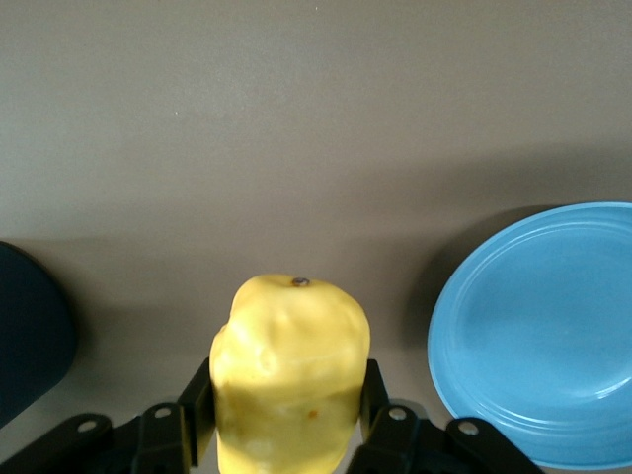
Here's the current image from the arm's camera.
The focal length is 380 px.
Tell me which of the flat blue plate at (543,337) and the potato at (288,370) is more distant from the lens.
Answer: flat blue plate
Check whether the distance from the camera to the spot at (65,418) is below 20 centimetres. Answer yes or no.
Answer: no
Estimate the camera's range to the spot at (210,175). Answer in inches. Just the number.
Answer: 11.3
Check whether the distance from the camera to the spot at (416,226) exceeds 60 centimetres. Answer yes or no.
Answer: no
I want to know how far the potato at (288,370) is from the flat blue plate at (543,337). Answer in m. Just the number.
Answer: 0.234
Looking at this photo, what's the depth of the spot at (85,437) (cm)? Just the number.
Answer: 10.2
